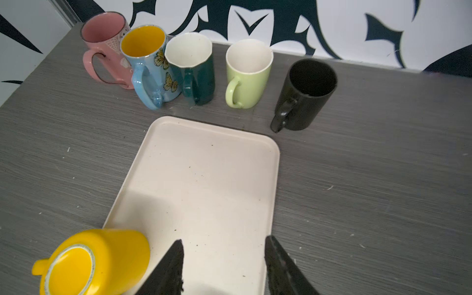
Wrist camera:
The distance of the yellow mug @ (99, 262) from the butterfly mug @ (143, 43) is about 35.0 cm.
The distance of the red-lined mug @ (104, 30) from the teal mug @ (189, 48) is about 19.2 cm.
The black mug @ (310, 83) has a width of 7.2 cm.
The camera depth at the teal mug @ (189, 48) is 31.7 cm.
End to end, the teal mug @ (189, 48) spans about 12.8 cm.
A gripper closing on the teal mug @ (189, 48) needs an opening of about 7.1 cm.
The butterfly mug @ (143, 43) sits 33.2 cm from the camera.
The z-distance from the camera to the red-lined mug @ (104, 30) is 34.4 cm.
